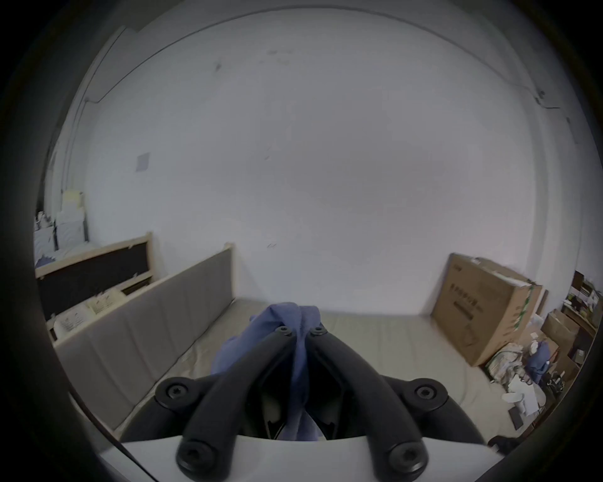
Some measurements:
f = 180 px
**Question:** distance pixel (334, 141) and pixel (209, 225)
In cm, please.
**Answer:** 95.6

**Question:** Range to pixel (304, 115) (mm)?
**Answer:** 863

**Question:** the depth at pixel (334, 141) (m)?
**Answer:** 0.878

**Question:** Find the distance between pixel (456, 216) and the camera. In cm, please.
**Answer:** 81.6

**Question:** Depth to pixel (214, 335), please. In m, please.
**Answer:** 0.685

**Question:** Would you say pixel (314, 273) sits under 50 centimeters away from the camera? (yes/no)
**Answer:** No.

